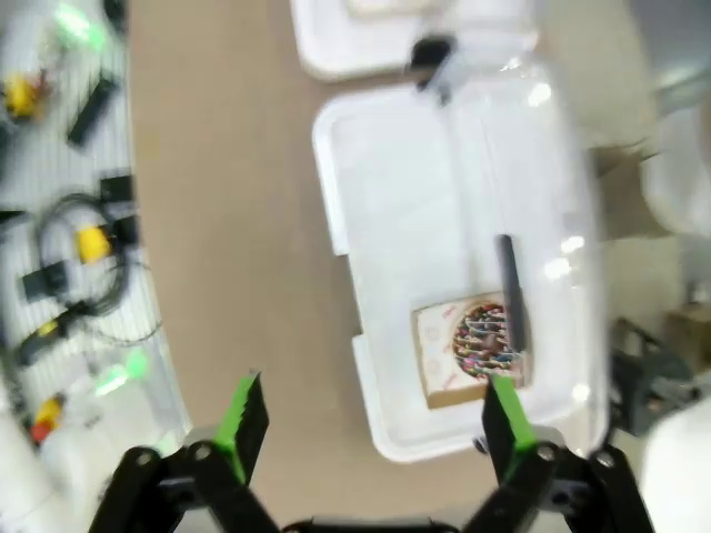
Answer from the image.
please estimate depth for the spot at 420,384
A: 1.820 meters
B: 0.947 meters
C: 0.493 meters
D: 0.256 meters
C: 0.493 meters

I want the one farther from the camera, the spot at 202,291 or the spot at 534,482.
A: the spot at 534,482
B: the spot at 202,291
B: the spot at 202,291

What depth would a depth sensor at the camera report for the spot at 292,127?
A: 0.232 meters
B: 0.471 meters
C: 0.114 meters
B: 0.471 meters

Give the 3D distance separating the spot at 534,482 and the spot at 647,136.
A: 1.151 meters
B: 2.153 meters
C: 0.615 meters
C: 0.615 meters

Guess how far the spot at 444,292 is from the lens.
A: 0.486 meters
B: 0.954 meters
A: 0.486 meters

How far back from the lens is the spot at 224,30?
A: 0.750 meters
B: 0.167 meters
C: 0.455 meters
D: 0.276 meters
C: 0.455 meters

